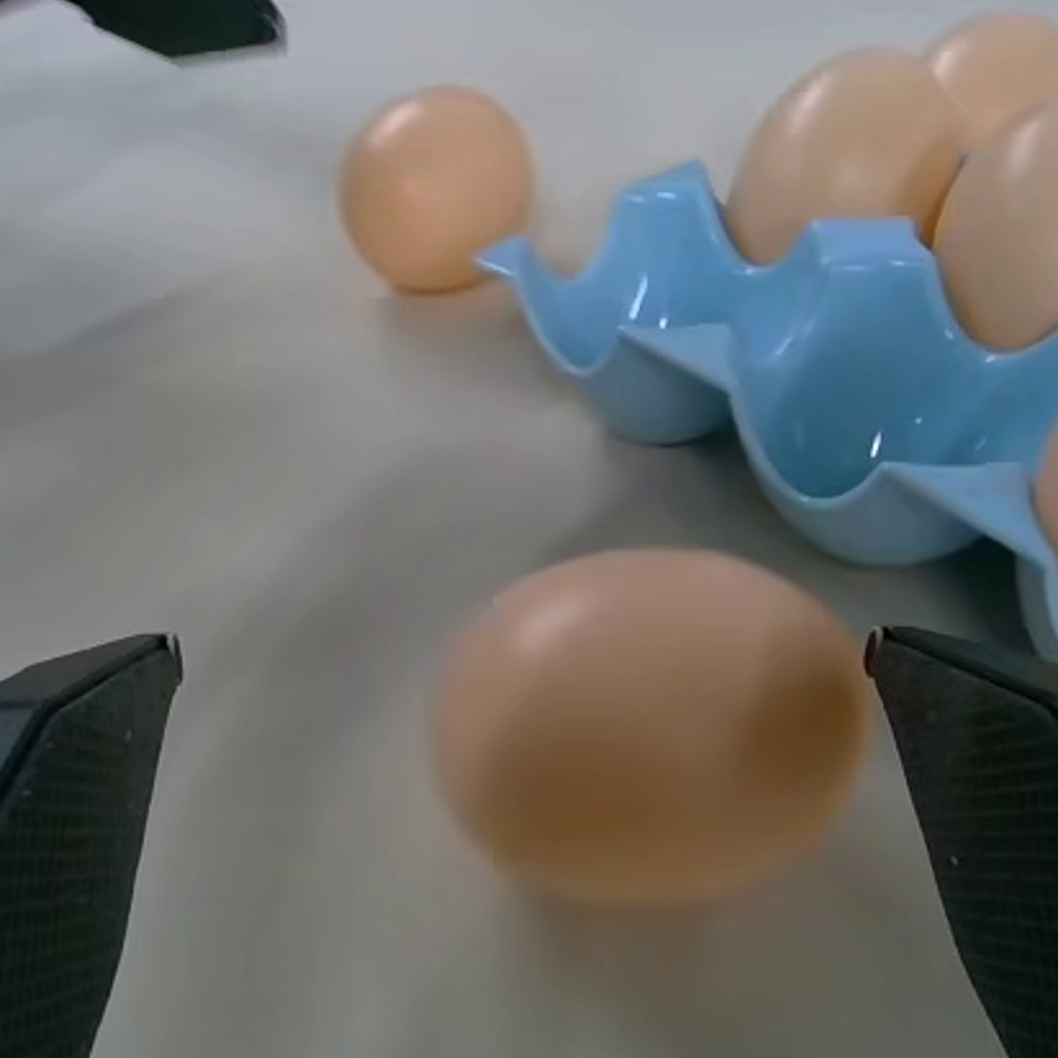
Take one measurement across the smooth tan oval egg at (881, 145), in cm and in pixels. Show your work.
True size ≈ 4.4 cm
Edges: (741, 166), (968, 133)
Size in pixels = √((968 − 741)² + (166 − 133)²) = 229 px
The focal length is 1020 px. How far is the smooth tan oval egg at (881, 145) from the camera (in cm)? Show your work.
Depth = focal length × true size / size in pixels = 1020 × 4.4 / 229 = 19.6 cm
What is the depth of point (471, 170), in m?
0.218
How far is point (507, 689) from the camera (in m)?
0.113
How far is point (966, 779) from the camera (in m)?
0.085
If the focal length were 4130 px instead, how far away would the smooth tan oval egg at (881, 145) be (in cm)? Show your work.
Depth = focal length × true size / size in pixels = 4130 × 4.4 / 229 = 79.4 cm
